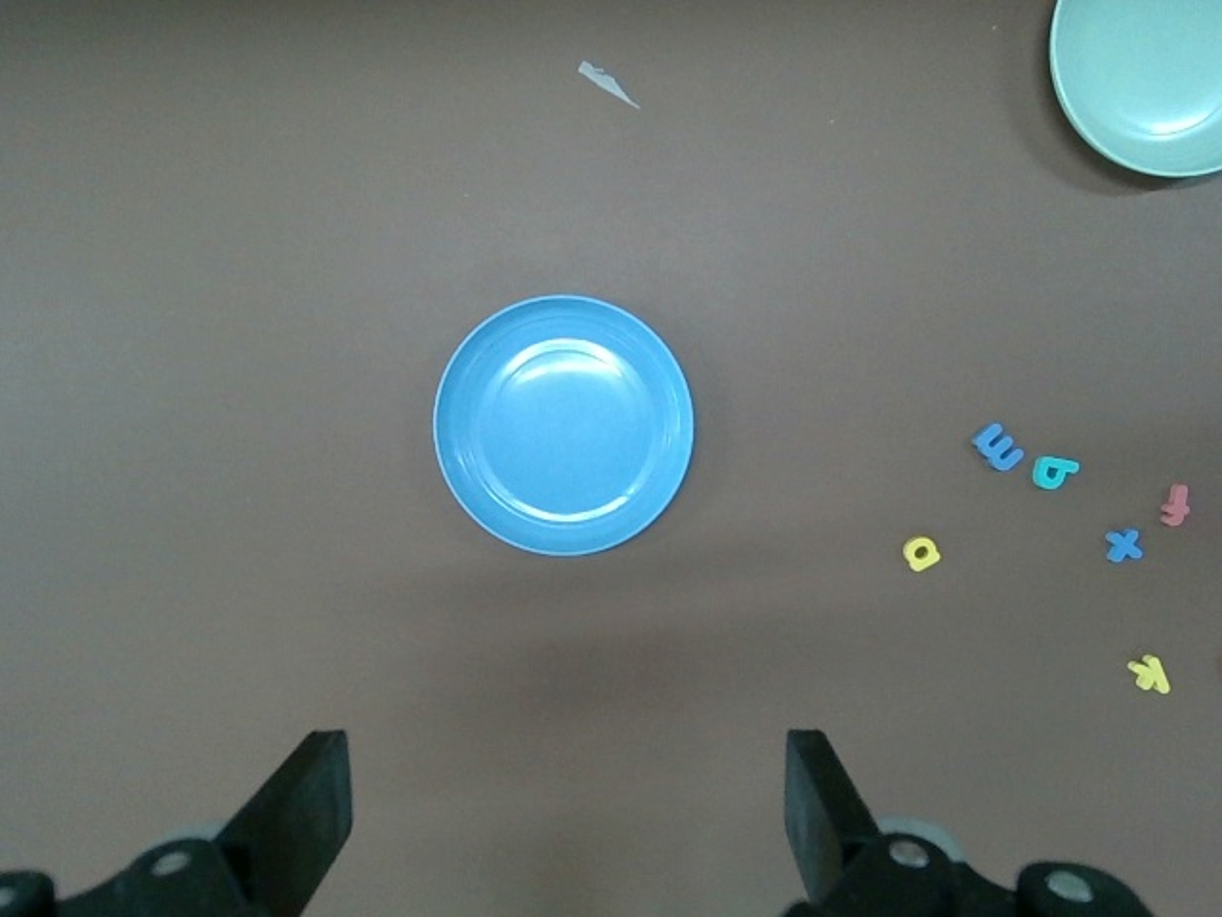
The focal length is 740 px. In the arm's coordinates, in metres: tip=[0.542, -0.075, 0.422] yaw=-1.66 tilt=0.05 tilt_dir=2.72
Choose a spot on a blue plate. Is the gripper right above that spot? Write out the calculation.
Blue plate: at (562, 415)
Spot straight below the gripper: (612, 474)
Error right in the image ~ -0.038 m
Error up in the image ~ 0.048 m
Image right, in the arm's axes = (cos(yaw), sin(yaw)) = (cos(-1.66), sin(-1.66)) = (-0.089, -0.996)
Image up, in the arm's axes = (-sin(yaw), cos(yaw)) = (0.996, -0.089)
Move = error right * image right + error up * image up = -0.038 * (-0.089, -0.996) + 0.048 * (0.996, -0.089) = (0.051, 0.034) m
New position = tip + move = (0.542, -0.075) + (0.051, 0.034) = (0.593, -0.041) m
Distance to move = sqrt(0.051**2 + 0.034**2) = 0.061 m
Lined up (within 0.02 m)? 0.061 >= 0.02, so no
